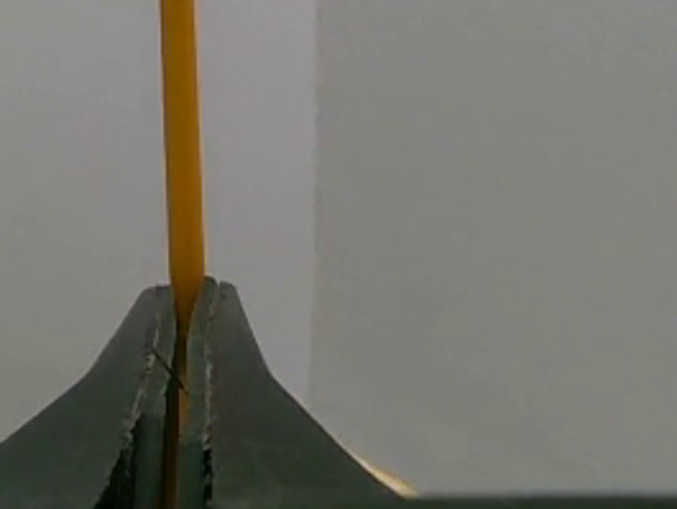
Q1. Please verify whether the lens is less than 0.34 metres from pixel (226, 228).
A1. no

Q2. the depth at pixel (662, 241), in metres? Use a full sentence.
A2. The estimated depth of pixel (662, 241) from the camera is 0.508 metres.

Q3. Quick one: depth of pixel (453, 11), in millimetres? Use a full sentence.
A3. The camera sees pixel (453, 11) at a depth of 593 millimetres.

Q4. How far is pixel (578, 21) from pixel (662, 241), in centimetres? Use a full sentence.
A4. The vector from pixel (578, 21) to pixel (662, 241) has a length of 11.9 centimetres.

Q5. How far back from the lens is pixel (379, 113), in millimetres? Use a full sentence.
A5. Pixel (379, 113) sits 660 millimetres from the camera.

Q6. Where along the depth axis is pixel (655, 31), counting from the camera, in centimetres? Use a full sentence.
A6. Pixel (655, 31) is at a depth of 49.3 centimetres.

